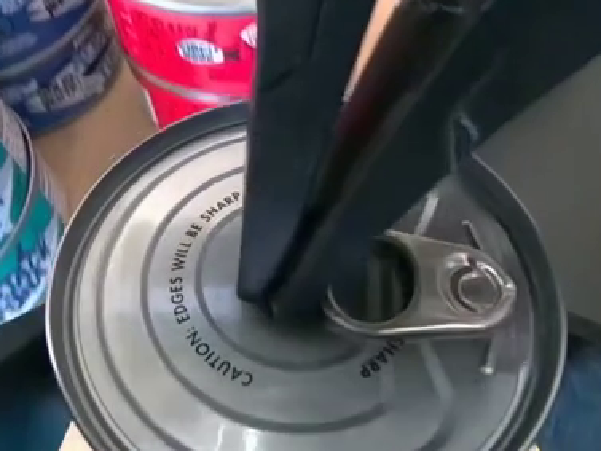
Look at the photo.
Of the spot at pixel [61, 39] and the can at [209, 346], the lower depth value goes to the can at [209, 346].
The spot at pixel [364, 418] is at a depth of 8 cm.
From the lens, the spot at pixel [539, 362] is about 8 cm away.
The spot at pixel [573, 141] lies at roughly 36 cm from the camera.
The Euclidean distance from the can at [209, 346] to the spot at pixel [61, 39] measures 13 cm.
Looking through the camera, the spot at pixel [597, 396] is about 8 cm away.
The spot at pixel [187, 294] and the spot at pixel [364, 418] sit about 3 cm from each other.
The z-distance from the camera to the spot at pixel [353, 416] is 8 cm.
